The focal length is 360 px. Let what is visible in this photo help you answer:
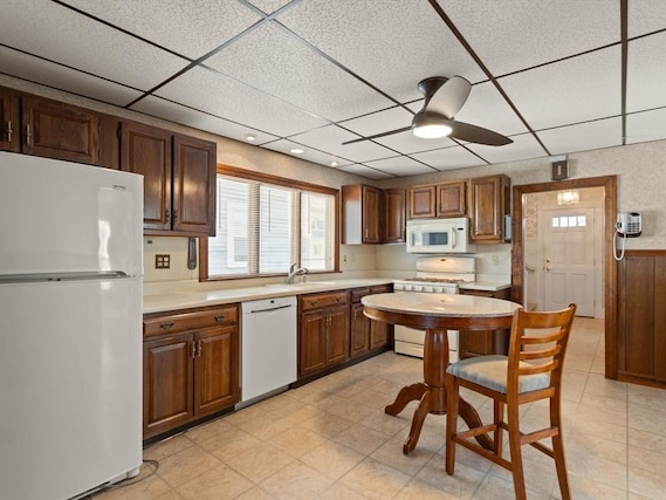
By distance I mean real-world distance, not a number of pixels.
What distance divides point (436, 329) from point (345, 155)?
7.95 ft

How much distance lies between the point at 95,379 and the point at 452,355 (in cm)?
347

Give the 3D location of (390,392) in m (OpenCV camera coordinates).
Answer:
(0.52, 1.30, 3.26)

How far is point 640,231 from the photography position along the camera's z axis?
11.5ft

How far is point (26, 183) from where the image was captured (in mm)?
1628

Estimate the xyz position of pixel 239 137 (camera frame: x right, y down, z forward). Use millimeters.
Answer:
(-903, -1082, 3435)

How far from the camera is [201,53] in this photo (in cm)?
197

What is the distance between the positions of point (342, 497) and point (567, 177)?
3866 mm

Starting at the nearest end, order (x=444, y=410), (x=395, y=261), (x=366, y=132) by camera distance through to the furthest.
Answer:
(x=444, y=410)
(x=366, y=132)
(x=395, y=261)

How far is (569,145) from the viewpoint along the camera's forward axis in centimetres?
365

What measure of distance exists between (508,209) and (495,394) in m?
2.96

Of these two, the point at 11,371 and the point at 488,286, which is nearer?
the point at 11,371

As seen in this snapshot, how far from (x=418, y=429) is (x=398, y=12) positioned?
2361 millimetres

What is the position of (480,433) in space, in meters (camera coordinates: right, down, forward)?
(0.83, 1.04, 2.03)

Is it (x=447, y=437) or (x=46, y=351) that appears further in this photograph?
(x=447, y=437)

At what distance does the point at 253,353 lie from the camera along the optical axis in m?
2.95

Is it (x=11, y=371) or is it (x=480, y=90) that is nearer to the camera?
(x=11, y=371)

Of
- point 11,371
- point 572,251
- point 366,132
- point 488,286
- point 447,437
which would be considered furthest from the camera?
point 572,251

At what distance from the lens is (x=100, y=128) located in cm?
232

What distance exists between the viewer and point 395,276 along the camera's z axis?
5.27 metres

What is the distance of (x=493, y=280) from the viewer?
447 cm

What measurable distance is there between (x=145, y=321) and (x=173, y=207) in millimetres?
901

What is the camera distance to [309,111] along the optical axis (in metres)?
2.80
